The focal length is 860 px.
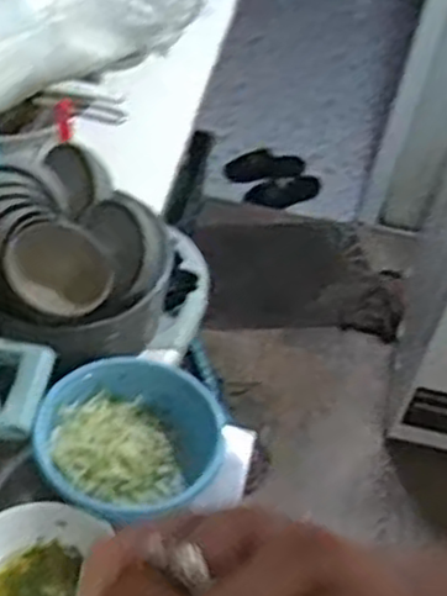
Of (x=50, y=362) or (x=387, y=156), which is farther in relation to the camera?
(x=387, y=156)

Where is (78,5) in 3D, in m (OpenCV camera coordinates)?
(-0.098, -0.192, 0.600)

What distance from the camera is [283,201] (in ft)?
8.820

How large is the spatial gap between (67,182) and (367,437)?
1.227 m

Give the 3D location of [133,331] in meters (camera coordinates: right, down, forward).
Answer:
(-0.108, 0.040, 1.033)

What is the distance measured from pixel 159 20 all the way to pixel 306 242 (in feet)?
6.150

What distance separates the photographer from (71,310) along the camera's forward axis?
0.941 metres

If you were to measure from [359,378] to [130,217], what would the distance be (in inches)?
46.44

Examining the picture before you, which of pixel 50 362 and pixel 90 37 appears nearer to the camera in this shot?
pixel 90 37

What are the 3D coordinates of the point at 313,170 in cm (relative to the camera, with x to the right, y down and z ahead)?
(26.8, -37.9, 276.8)

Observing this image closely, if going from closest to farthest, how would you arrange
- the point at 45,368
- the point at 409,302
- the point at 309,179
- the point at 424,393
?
the point at 45,368, the point at 424,393, the point at 409,302, the point at 309,179

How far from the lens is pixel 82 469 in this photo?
34.21 inches

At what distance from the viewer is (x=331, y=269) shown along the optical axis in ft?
7.989

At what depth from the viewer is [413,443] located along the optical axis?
1994 millimetres

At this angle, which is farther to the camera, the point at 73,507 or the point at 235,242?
the point at 235,242

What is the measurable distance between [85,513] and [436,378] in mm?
1175

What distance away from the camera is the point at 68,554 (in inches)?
31.90

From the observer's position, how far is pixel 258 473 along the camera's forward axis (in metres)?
1.867

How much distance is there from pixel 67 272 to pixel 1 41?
366mm

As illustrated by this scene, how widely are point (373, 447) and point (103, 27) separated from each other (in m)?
1.561

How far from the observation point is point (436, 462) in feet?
6.501

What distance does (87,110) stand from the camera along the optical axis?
1253 mm

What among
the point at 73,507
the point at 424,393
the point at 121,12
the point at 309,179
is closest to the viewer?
the point at 121,12
